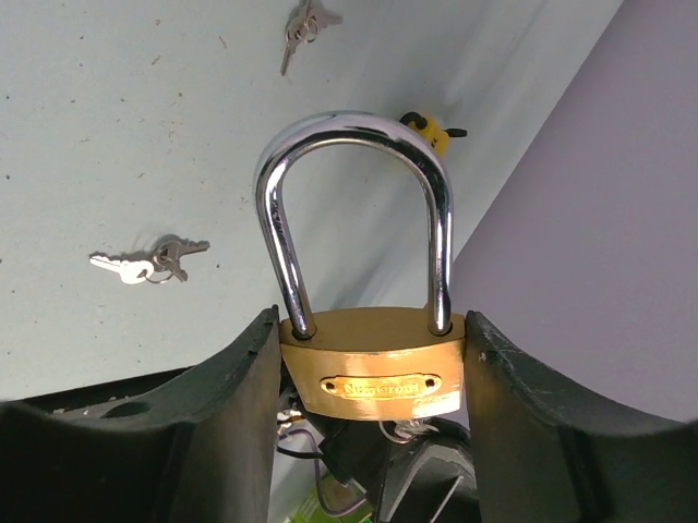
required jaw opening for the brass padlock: 5 centimetres
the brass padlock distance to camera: 14 centimetres
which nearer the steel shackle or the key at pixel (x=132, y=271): the steel shackle
